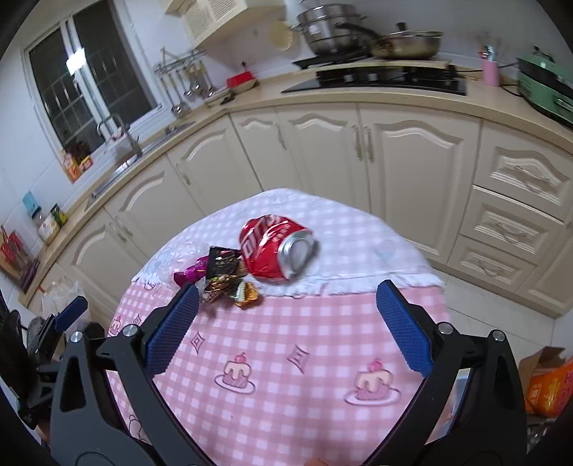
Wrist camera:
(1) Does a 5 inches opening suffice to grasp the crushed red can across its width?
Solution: yes
